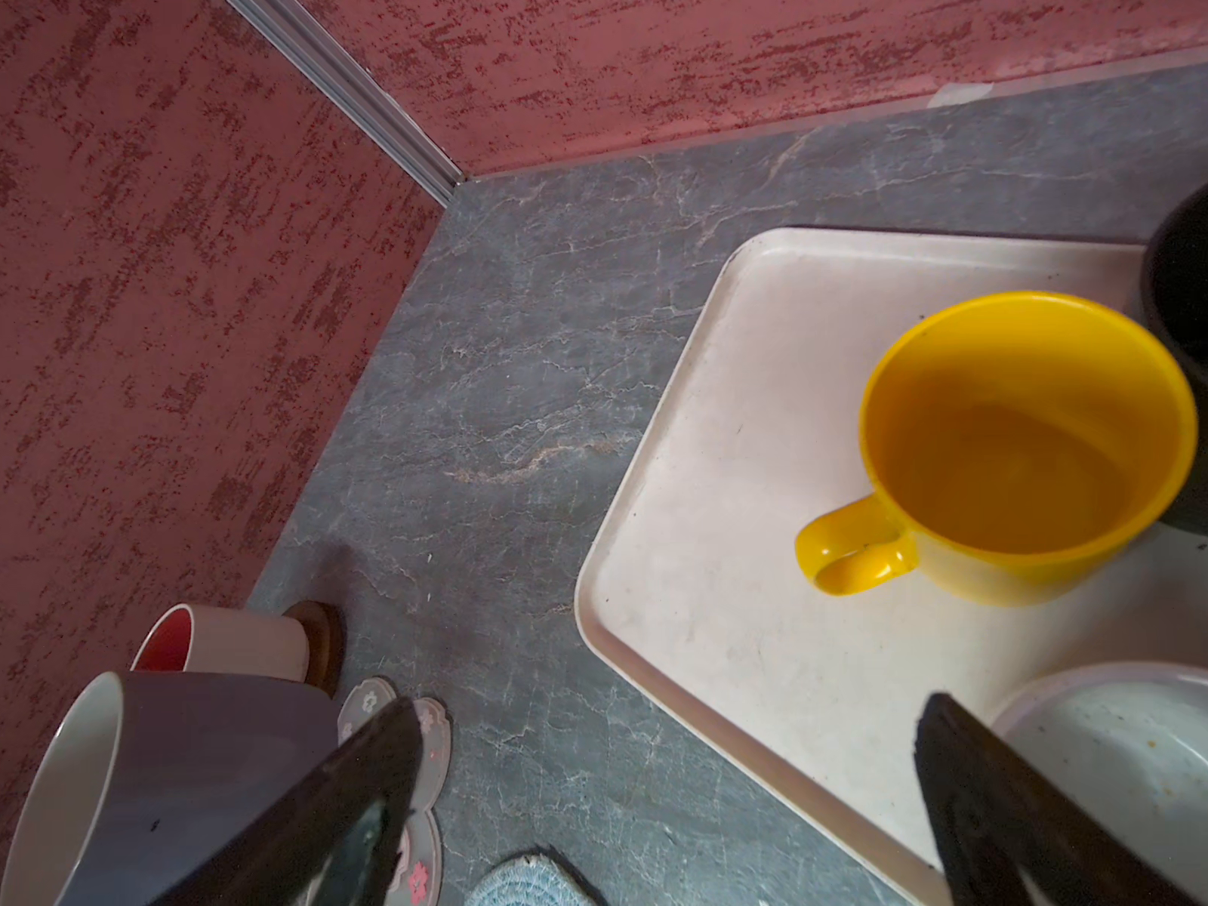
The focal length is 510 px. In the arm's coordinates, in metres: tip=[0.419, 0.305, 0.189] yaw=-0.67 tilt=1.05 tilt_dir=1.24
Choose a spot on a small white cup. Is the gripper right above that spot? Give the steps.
Small white cup: at (198, 639)
Spot straight below the gripper: (847, 730)
Offset right in the picture ≈ -0.398 m
Offset up in the picture ≈ 0.052 m
Picture right, in the arm's axes = (cos(yaw), sin(yaw)) = (cos(-0.67), sin(-0.67)) = (0.784, -0.621)
Picture up, in the arm's axes = (-sin(yaw), cos(yaw)) = (0.621, 0.784)
Move = offset right × picture right + offset up × picture up = -0.398 × (0.784, -0.621) + 0.052 × (0.621, 0.784) = (-0.280, 0.288) m
Target = tip + move = (0.419, 0.305) + (-0.280, 0.288) = (0.139, 0.593) m
Distance to move = √((-0.280)² + 0.288²) = 0.402 m
Lined up (within 0.02 m)? 0.402 ≥ 0.02, so no
